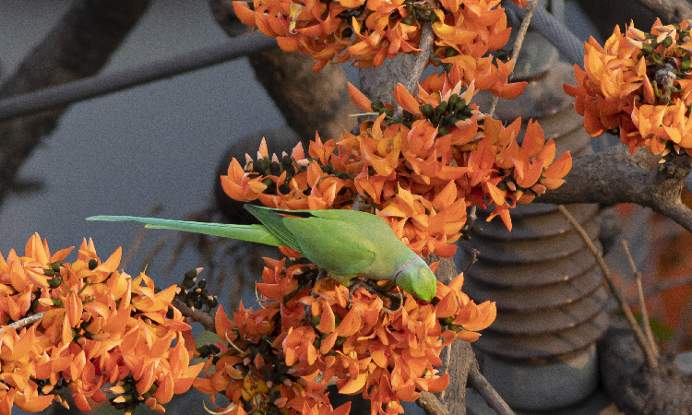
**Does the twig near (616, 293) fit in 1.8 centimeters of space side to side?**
yes

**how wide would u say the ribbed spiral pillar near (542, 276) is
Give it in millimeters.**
160 millimeters

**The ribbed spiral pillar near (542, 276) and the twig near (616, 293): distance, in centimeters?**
8.3 centimeters

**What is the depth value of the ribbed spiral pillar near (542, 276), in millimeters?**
1018 millimeters

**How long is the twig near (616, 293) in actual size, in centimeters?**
21.4 centimeters

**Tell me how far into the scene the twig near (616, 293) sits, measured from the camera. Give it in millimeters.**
1008 millimeters

